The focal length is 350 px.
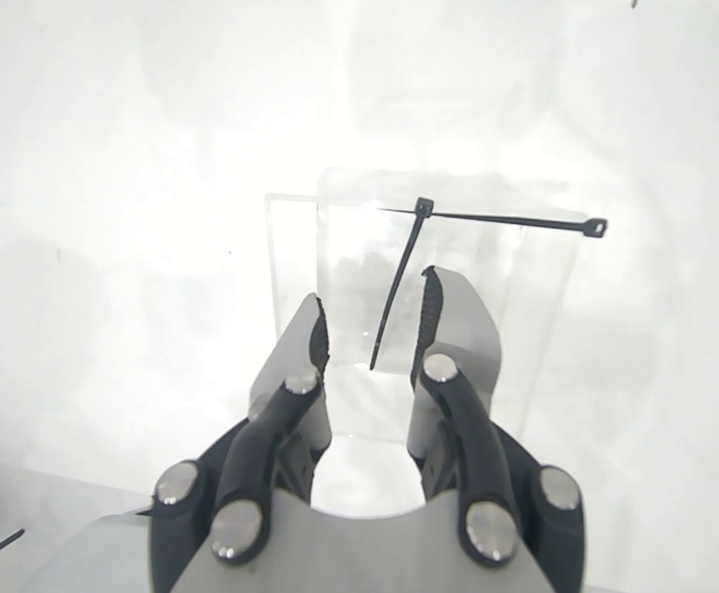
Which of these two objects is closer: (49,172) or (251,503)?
(251,503)

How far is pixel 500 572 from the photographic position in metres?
0.059

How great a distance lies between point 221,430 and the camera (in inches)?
7.96

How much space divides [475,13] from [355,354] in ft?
0.454

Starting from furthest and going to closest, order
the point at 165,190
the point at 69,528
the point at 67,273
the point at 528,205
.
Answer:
the point at 69,528
the point at 67,273
the point at 165,190
the point at 528,205

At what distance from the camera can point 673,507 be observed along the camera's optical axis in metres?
0.162

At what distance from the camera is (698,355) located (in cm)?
13.2

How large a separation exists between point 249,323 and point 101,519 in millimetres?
484

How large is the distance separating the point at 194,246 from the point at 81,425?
0.547 feet

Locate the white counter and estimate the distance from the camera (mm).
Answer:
(121, 115), 143 mm

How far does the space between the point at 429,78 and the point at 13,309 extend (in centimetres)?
25.0

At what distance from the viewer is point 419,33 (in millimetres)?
112

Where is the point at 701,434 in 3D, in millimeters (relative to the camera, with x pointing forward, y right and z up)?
(144, 160, -64)

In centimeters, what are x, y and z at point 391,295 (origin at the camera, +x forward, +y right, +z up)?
(14.3, 1.6, 0.1)

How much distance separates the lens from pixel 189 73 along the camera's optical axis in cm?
13.1

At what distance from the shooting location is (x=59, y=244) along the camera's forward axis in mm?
173

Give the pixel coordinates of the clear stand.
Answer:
[535,313]

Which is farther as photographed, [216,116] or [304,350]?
[216,116]

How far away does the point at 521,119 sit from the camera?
114mm
